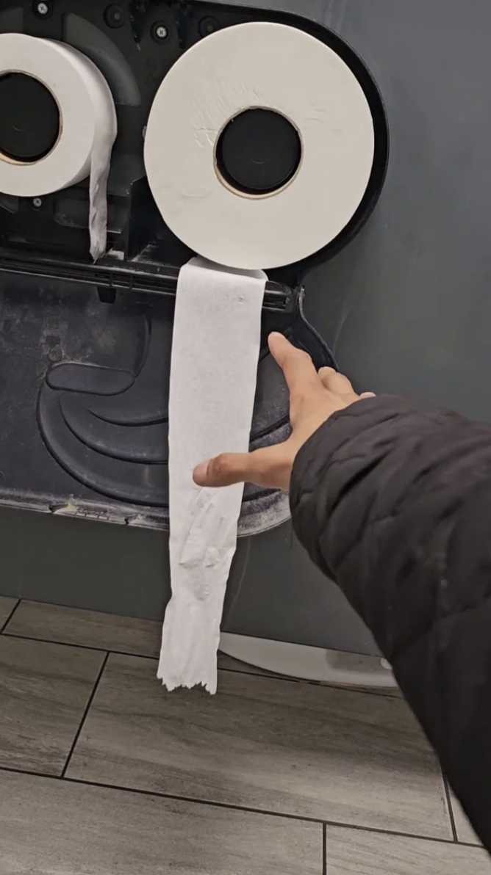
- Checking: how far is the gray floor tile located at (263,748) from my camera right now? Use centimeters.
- 151.3cm
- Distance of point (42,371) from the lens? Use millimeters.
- 1379mm
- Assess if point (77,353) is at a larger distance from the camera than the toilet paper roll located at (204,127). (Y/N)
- Y
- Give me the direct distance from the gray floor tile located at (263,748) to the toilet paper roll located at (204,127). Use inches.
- 32.8in
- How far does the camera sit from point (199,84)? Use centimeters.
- 115.4cm
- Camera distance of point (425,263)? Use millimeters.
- 1318mm
